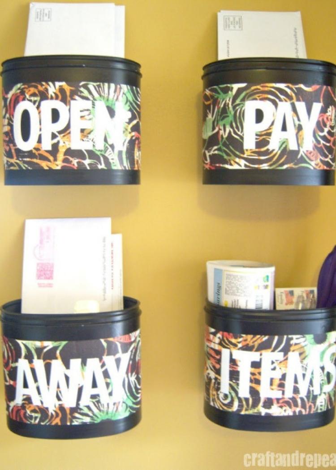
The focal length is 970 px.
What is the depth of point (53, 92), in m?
1.07
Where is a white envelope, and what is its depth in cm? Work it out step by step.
Position in the image: (66, 264)
Edge pixels: (37, 312), (94, 217)
Size in the image = sqrt((94 - 37)^2 + (312 - 217)^2) = 111 px
Real size: about 13.3 cm
Depth = focal length * real size / size in the image = 970 * 13.3 / 111 = 116.2 cm
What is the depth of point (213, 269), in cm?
112.9
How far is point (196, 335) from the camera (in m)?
1.21
